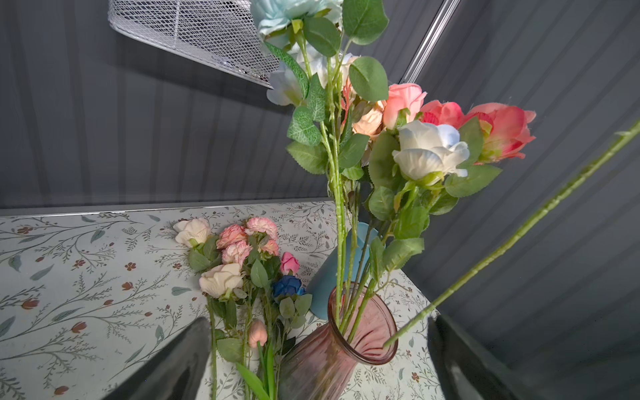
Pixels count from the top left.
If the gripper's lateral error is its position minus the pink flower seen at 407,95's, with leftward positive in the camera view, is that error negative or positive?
positive
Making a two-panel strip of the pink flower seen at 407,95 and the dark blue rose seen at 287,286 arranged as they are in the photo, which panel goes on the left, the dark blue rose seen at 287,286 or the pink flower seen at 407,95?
the dark blue rose
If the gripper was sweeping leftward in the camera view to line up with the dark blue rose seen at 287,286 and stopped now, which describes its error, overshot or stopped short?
stopped short
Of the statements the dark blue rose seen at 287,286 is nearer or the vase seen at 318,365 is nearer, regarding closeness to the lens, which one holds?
the vase is nearer
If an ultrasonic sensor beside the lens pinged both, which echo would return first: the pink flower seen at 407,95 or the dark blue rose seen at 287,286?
the pink flower
